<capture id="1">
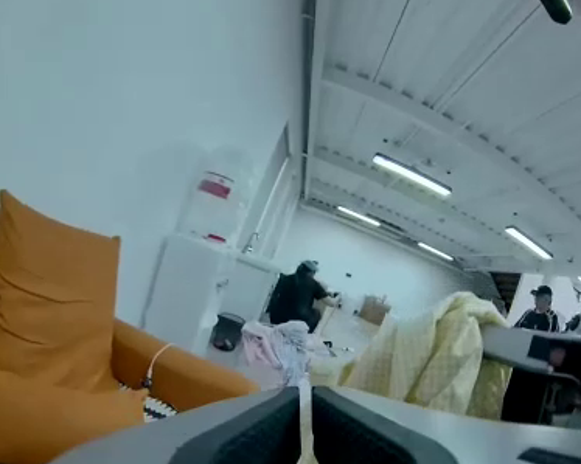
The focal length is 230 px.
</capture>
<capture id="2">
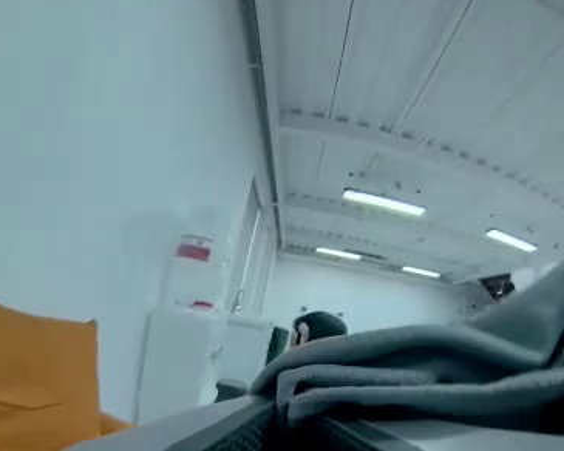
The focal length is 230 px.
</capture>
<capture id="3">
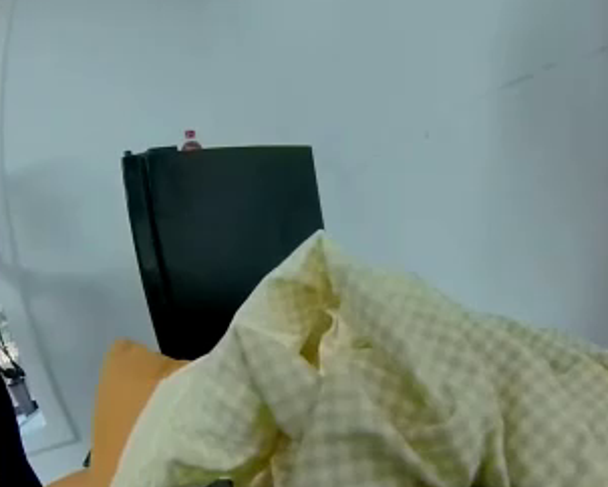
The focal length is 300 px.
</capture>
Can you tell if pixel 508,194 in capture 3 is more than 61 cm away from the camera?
no

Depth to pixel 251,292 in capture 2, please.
374 cm

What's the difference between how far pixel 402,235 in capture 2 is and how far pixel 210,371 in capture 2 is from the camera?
348 cm

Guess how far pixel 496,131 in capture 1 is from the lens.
187 cm

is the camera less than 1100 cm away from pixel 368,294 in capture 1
yes

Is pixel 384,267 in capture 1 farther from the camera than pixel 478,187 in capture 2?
yes

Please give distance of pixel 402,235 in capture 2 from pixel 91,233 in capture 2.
474 cm

